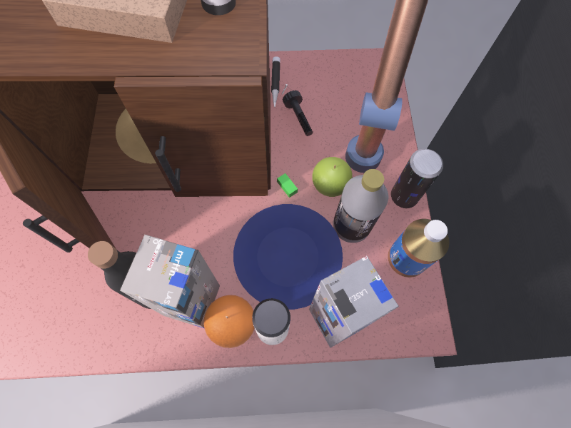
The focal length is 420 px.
Operator: Guess how far the bottle at (360, 206) is from the lens. [mm] Digits only.
Robot: 632
Operator: What's the additional depth of the surface at (277, 78) compared with the plate at (286, 254) (mm)? Digits only.
Robot: 127
Operator: camera to the block at (287, 185) distance pls
[mm] Digits only.
Robot: 785
Operator: Could you estimate how far the surface at (149, 284) is from the camera (mm)? Digits only.
Robot: 516
Operator: Find the distance between the surface at (489, 18) and the camera. [mm] Digits only.
Robot: 1951
Operator: i need the depth for the surface at (261, 170)
[mm] Digits only.
Robot: 697
Operator: Tell me the distance from the viewpoint to the surface at (476, 128). [mm] Digits only.
Robot: 1044
Operator: Which is farther away in this picture, the surface at (138, 277) or the surface at (421, 174)?
Robot: surface at (421, 174)
